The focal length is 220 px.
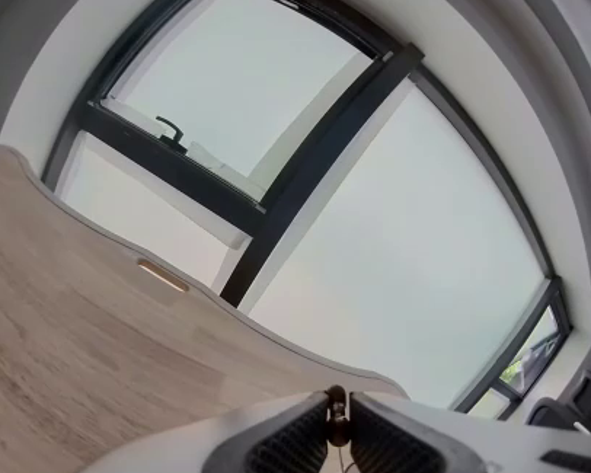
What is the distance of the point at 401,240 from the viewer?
0.864m

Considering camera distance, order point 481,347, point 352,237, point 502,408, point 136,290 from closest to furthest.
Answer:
point 136,290, point 352,237, point 481,347, point 502,408

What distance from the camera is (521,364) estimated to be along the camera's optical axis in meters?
1.130

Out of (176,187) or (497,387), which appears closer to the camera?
(176,187)

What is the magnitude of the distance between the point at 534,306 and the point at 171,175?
213.5 cm

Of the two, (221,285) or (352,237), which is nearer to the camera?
(221,285)

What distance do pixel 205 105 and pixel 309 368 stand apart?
915mm

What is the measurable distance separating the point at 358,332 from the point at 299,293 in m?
0.339

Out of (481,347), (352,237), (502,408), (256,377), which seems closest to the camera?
(256,377)

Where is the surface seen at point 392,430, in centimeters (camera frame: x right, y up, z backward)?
(3.0, -6.3, -4.9)

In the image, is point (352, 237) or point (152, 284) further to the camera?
point (352, 237)

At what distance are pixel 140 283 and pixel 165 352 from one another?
16.0 centimetres

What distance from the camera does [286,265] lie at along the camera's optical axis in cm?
85.2

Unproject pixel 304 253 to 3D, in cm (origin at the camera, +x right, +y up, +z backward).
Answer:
(3.5, -6.6, -85.1)

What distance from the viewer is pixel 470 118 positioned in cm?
76.7

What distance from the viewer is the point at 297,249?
2.783 ft

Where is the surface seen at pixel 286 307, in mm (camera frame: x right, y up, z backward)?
(-44, -288, -868)

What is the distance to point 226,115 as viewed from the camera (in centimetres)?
78.7

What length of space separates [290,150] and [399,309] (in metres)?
0.815

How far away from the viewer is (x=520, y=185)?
2.561 feet

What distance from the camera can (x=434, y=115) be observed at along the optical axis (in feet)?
2.693

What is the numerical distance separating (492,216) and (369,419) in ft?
4.204

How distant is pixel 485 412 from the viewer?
3.395ft
